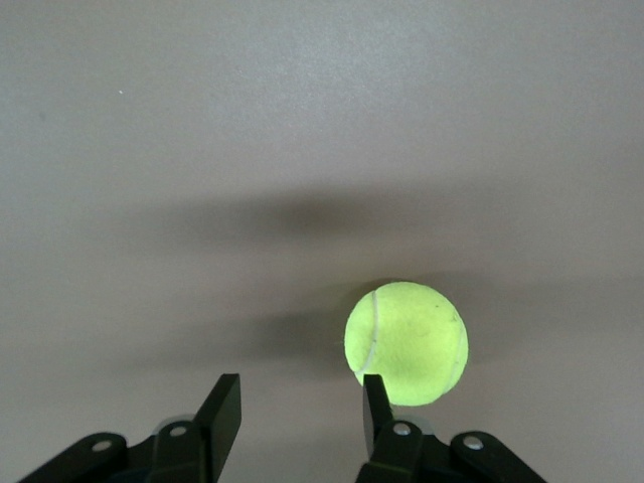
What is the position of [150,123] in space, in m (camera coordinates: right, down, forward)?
(-0.095, -0.067, 0.211)

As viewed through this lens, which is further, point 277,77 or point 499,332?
point 499,332

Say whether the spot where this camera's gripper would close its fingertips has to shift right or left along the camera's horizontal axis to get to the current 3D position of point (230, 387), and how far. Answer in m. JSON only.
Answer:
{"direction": "left", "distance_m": 0.025}

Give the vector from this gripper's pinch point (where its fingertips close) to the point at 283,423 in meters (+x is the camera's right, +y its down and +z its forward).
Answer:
(-0.018, 0.056, 0.094)

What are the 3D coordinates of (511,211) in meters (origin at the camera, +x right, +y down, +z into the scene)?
(0.107, -0.020, 0.223)

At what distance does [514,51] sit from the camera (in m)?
0.201

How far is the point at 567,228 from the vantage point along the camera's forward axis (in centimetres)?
22.5

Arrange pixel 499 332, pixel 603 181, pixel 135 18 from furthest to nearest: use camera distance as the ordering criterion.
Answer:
pixel 499 332 > pixel 603 181 > pixel 135 18

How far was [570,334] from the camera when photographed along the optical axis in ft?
0.795

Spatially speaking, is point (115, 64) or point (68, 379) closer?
point (115, 64)

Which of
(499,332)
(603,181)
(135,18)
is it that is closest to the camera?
(135,18)

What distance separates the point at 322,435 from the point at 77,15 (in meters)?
0.281

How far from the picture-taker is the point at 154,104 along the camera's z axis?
0.685ft

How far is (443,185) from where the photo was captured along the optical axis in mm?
220

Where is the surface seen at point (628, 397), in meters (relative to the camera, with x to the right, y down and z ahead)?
(0.198, 0.100, 0.253)

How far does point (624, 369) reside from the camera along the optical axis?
24.8 centimetres

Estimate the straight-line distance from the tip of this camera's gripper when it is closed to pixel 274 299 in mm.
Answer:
81

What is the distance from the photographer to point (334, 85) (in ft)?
0.677

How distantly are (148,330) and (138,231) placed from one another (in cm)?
6.3

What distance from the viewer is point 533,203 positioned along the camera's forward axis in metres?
0.222

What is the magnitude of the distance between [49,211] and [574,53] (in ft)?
0.986

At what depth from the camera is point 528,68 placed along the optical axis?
203mm

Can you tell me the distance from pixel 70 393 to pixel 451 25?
1.039 ft

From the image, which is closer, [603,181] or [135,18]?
[135,18]

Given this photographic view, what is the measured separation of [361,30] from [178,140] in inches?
4.46

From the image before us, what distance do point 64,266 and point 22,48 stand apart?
118mm

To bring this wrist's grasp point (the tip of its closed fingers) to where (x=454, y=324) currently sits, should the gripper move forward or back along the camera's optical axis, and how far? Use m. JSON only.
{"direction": "forward", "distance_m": 0.033}
